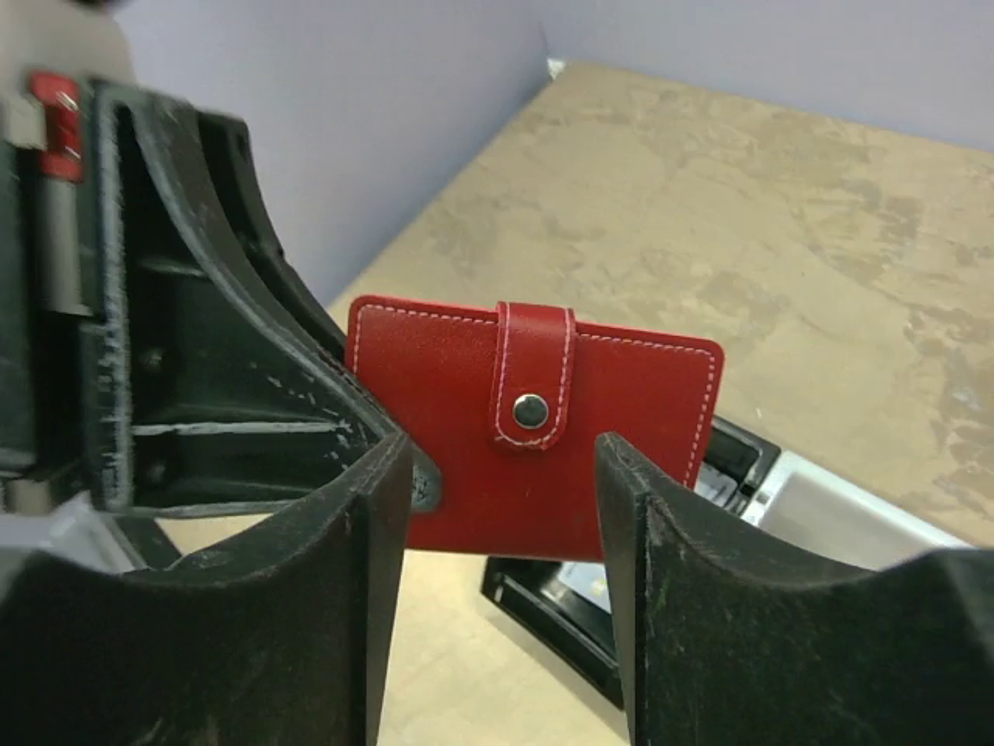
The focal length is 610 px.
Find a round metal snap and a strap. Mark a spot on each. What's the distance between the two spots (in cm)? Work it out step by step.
Round metal snap: at (530, 404), depth ≈ 16.7 cm
Strap: at (536, 338), depth ≈ 16.3 cm
Difference in the image plane ≈ 1.8 cm
Depth difference = 16.7 − 16.3 = 0.4 cm
Distance = √(difference in the image plane² + depth difference²) = √(1.8² + 0.4²) = 1.8 cm
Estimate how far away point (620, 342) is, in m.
0.17
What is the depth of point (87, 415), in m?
0.14
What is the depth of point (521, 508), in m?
0.18
